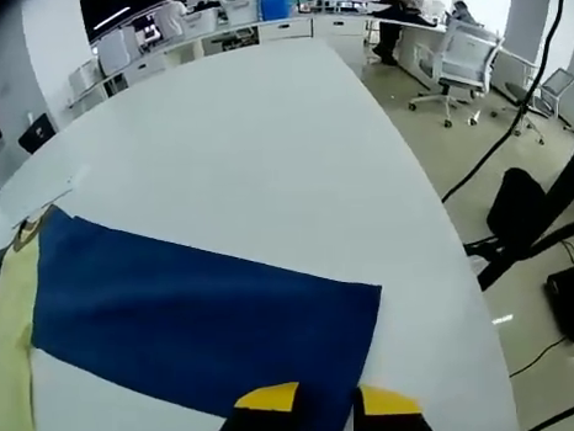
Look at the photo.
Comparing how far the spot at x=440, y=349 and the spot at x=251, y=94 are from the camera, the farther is the spot at x=251, y=94.
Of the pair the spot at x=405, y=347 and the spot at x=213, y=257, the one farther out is the spot at x=213, y=257.
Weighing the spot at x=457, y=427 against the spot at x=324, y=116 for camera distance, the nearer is the spot at x=457, y=427.
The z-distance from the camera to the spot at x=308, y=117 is 0.285 m.
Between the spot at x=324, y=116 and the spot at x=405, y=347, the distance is 0.252 m.
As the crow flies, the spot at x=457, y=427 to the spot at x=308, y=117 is 0.308 m.
